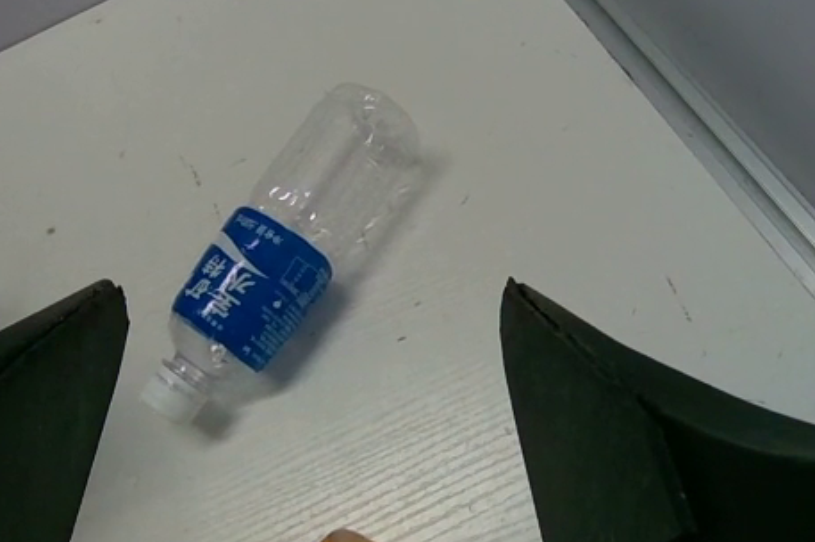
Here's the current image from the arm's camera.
The axial distance from the jaws to the blue-labelled bottle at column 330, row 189 is 18.7 centimeters.
The side-to-side move that centers the gripper on the white cap is 8.1 centimeters to the left.
Looking down the gripper's axis, the fingertips are behind the white cap by 7.3 centimeters.
